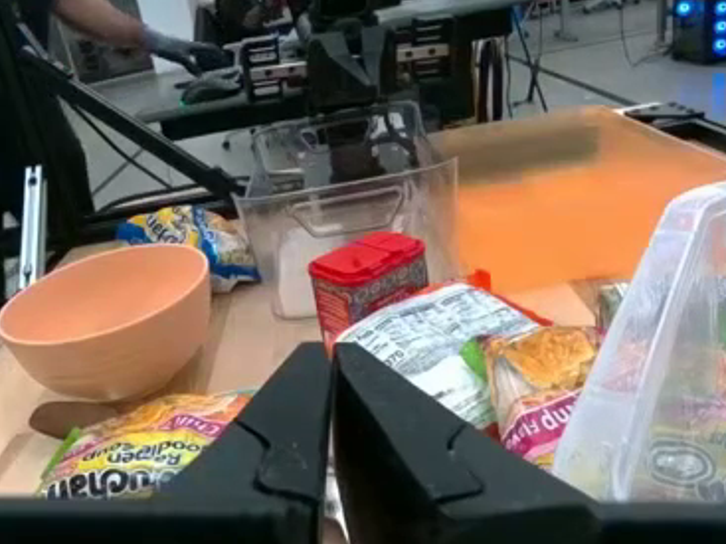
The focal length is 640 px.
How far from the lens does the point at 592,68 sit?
5221 millimetres

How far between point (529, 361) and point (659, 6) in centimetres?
595.0

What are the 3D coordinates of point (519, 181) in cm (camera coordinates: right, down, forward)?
(16.2, -9.7, 70.8)

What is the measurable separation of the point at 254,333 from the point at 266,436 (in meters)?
0.430

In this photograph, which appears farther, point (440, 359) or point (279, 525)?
point (440, 359)

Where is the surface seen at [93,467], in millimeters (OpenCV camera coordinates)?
(-126, 92, 289)

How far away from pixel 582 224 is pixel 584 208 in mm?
38

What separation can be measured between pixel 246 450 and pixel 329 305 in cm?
34.5

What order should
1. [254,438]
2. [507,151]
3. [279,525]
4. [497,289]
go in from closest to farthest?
[279,525] < [254,438] < [497,289] < [507,151]

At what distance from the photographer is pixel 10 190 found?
78.8 cm

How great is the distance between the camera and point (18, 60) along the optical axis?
66.5cm

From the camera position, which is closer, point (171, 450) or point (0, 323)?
point (171, 450)

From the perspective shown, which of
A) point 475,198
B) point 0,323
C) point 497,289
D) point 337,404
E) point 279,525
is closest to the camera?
point 279,525

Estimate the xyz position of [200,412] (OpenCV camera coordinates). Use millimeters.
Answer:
(-87, 75, 336)

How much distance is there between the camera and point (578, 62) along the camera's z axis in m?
5.311

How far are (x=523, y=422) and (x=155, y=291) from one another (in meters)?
0.313

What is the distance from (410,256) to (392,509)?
34.7 centimetres

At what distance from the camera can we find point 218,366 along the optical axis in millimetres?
454

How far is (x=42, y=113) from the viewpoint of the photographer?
2.288 ft

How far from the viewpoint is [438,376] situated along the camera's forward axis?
1.135 feet

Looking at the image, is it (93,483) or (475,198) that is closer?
(93,483)

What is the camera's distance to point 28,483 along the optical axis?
364mm

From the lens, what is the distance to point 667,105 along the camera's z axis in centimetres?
80.7
